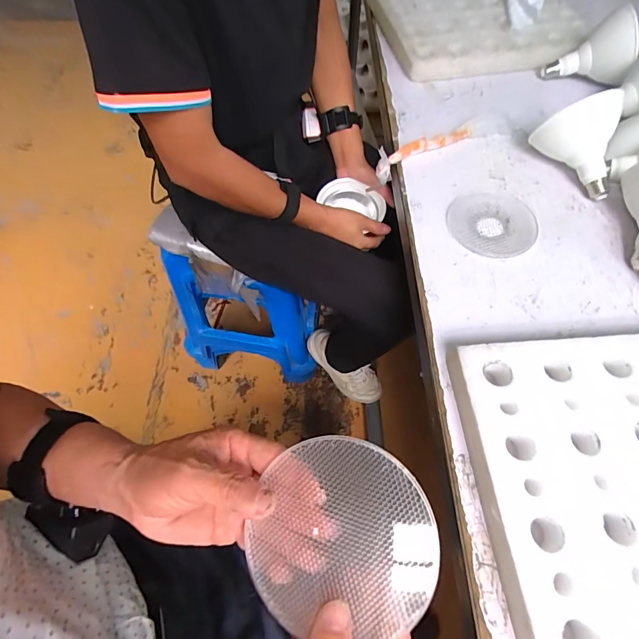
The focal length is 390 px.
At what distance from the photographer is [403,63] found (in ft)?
2.286

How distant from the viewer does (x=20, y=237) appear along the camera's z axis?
151.7 cm

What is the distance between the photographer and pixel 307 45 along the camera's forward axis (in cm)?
52.7

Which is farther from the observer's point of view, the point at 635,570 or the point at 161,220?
the point at 161,220

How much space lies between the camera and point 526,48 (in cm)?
69.4

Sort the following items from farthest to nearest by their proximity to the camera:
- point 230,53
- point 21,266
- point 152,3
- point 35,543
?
1. point 21,266
2. point 230,53
3. point 152,3
4. point 35,543

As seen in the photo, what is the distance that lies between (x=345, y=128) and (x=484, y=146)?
0.762 feet

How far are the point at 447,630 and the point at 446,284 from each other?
2.944ft

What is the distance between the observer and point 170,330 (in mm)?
1308

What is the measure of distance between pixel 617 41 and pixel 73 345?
1.603 meters

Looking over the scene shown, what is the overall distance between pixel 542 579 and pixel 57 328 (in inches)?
59.74

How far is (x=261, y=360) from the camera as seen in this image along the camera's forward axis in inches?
51.08

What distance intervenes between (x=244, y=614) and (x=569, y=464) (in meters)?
0.381

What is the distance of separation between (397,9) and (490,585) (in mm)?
926

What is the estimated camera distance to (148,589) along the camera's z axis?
1.285ft

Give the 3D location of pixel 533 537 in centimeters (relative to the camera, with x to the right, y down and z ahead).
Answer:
(17.6, 17.9, 32.0)

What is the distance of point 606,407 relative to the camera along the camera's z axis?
37.4 cm

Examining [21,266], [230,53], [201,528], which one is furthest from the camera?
[21,266]

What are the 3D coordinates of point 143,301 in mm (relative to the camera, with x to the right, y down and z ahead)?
(-625, -65, 1379)

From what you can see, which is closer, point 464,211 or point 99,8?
point 99,8

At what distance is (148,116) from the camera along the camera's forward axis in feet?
1.308

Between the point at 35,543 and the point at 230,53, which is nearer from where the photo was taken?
the point at 35,543

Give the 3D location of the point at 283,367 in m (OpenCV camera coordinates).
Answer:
(-0.109, 0.143, 1.164)
